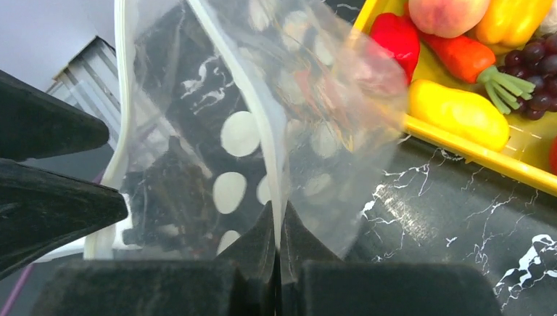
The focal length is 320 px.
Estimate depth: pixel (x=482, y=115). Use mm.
334 millimeters
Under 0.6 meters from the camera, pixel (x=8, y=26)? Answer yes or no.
yes
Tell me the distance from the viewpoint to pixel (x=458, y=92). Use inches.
13.7 inches
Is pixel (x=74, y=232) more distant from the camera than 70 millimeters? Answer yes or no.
yes
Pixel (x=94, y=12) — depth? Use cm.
46.4 centimeters
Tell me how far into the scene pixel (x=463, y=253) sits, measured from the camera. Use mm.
358 millimeters
